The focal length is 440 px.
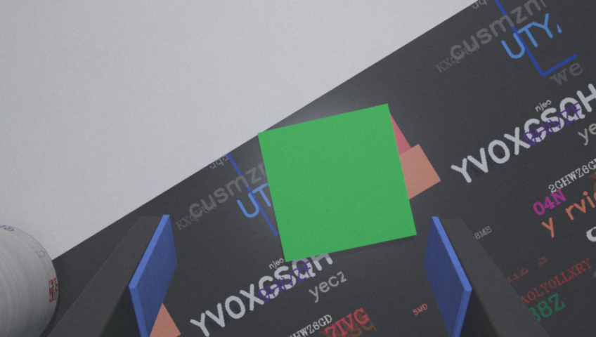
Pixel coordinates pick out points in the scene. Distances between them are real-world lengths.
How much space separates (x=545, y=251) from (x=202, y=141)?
17.8cm

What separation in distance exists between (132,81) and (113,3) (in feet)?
0.135

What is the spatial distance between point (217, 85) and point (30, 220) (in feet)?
0.396

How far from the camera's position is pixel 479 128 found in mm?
216

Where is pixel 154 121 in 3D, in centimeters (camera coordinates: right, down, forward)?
(-7.3, -2.4, 22.5)

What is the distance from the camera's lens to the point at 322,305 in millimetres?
220

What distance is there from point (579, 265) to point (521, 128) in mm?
72

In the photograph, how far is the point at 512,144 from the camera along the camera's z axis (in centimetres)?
21.5

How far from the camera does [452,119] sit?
0.216 meters

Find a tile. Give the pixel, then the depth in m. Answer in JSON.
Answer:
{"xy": [337, 183], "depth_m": 0.216}

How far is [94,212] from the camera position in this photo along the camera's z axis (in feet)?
0.744

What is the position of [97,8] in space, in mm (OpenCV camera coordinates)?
(-103, -82, 226)

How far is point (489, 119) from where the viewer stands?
0.215 meters

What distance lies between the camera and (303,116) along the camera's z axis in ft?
0.723

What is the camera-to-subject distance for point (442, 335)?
0.712 feet
